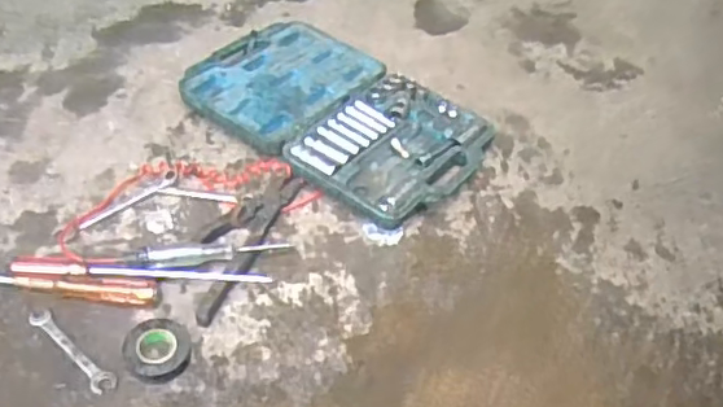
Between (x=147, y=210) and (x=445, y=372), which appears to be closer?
(x=445, y=372)

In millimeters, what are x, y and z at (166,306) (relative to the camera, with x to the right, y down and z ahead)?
(-204, 108, 788)

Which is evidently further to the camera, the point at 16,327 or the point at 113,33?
the point at 113,33

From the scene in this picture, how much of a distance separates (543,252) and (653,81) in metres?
0.402

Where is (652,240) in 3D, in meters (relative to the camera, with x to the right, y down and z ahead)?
(0.351, 0.045, 0.907)

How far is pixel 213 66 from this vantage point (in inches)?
39.45

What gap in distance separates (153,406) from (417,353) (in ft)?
0.877

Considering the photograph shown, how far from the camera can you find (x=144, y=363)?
0.728 meters

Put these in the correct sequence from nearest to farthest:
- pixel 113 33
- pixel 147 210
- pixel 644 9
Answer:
pixel 147 210, pixel 113 33, pixel 644 9

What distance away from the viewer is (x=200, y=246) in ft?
2.682

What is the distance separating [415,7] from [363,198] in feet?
1.473

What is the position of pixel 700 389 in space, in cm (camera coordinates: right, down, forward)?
(35.2, 19.3, 78.0)

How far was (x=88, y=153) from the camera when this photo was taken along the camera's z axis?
0.924 meters

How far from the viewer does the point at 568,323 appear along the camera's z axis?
2.693 feet

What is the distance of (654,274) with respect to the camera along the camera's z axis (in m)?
0.875

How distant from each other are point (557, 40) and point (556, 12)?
71 mm

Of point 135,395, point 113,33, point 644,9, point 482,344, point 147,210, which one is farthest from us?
point 644,9

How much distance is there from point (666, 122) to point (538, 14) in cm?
27.4

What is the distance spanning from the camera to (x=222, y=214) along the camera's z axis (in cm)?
87.3

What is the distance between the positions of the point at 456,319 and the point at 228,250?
25.9 cm

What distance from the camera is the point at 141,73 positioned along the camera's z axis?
1030 millimetres

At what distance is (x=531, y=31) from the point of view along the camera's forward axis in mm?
1164

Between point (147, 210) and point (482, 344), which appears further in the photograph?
point (147, 210)
